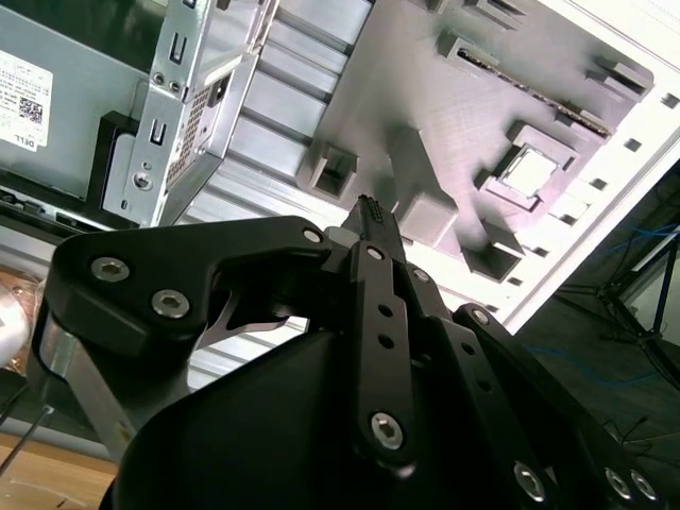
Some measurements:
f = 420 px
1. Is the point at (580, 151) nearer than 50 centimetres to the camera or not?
yes
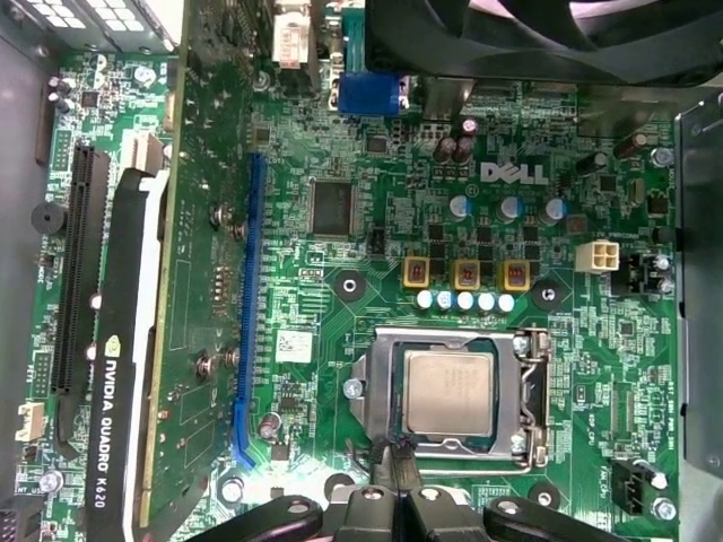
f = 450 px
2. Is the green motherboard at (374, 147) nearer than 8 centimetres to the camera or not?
no
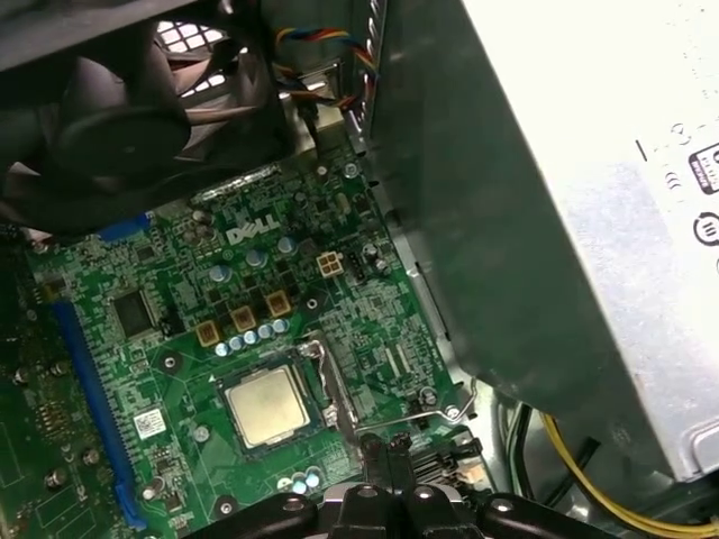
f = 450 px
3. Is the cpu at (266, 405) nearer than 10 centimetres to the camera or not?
no
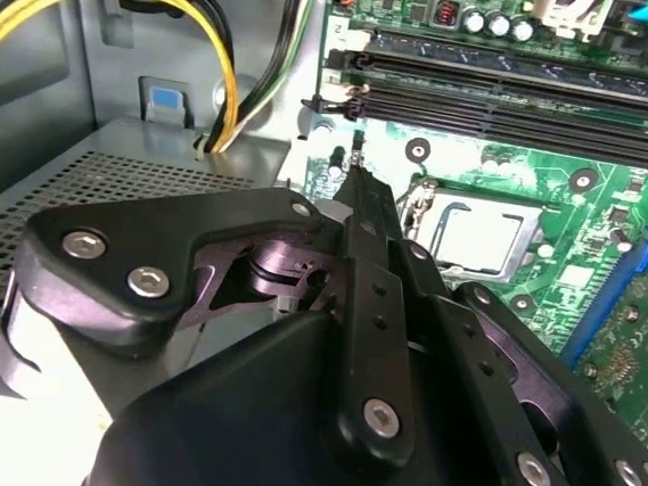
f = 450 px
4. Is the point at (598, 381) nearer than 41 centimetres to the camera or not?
yes
